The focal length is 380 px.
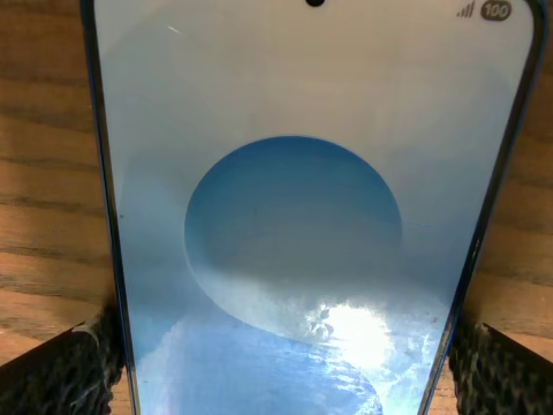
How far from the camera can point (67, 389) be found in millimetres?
82

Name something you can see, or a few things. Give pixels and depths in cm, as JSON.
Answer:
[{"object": "phone", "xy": [300, 173], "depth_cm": 7.0}]

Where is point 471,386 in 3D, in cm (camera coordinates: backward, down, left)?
(-9.1, 4.5, -4.9)

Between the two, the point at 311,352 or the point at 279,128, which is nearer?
the point at 279,128

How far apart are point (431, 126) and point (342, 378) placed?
0.204ft

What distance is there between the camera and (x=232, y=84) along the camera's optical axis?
6.4cm

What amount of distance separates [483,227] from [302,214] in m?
0.036

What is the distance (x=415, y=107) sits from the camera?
6.3 centimetres

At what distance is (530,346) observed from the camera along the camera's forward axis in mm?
93

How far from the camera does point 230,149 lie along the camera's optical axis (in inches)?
2.69

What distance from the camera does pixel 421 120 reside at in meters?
0.064

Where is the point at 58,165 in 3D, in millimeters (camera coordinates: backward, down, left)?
(-80, -9, 46)

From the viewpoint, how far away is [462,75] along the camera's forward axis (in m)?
0.061

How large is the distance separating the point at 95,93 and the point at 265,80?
30mm

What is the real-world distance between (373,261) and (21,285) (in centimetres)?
8.4

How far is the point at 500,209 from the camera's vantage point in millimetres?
79
